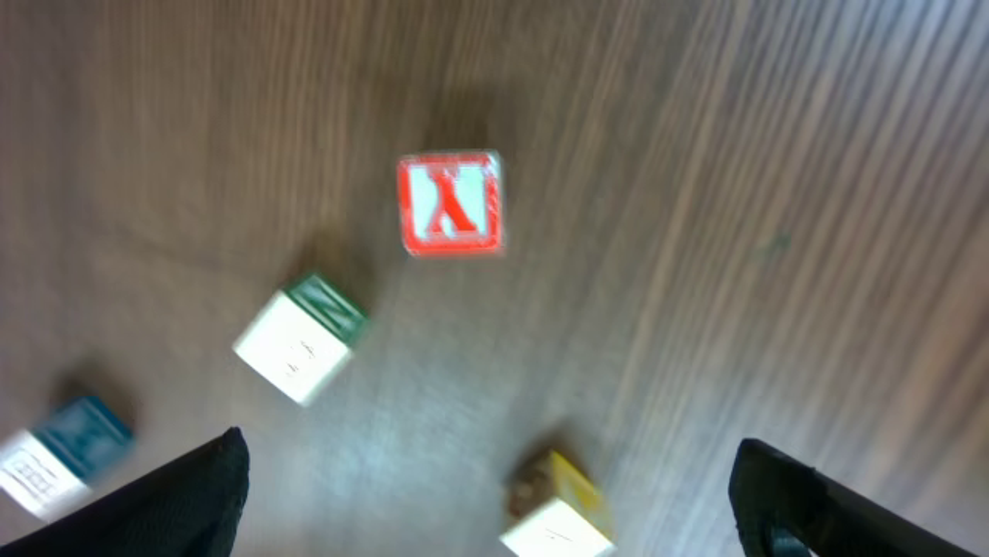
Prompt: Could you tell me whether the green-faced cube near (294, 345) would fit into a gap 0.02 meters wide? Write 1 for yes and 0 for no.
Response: 0

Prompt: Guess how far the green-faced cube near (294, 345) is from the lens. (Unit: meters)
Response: 0.171

